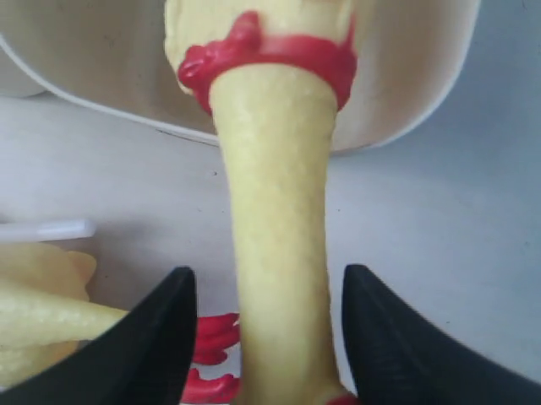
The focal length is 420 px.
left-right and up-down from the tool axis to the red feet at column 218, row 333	left: 2.2 centimetres / down: 5.9 centimetres
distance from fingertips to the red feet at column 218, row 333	8.3 centimetres
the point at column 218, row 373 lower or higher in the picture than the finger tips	lower
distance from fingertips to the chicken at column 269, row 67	6.7 centimetres
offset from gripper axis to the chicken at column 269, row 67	right: 0.1 centimetres / up: 6.1 centimetres
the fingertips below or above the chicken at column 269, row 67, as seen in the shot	below
